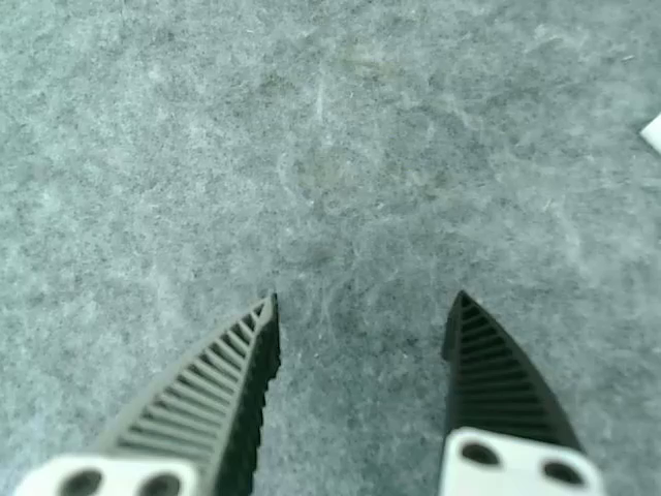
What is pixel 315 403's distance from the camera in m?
0.16

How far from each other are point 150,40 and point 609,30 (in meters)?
0.18

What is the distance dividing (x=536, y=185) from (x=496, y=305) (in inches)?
1.73

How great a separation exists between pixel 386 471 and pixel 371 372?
31 millimetres

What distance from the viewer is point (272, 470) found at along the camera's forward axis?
155 millimetres

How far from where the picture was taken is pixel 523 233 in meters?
0.16

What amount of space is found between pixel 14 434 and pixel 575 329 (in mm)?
198

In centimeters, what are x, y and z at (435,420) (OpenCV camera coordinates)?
(3.5, 5.5, 15.1)

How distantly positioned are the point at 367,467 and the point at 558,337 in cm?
7.5

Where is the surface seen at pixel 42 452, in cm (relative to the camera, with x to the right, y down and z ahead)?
(-10.1, 7.1, 16.5)

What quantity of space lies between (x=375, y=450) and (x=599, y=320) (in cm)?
8.3

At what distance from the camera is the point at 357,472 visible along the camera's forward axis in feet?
0.50

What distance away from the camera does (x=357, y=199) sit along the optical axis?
0.552 feet

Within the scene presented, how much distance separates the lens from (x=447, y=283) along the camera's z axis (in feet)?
0.52

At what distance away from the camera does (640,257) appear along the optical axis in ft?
0.50

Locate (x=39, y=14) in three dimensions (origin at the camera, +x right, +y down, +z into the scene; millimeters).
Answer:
(-125, -102, 201)

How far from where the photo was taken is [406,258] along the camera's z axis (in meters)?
0.16

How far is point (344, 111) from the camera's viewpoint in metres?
0.18
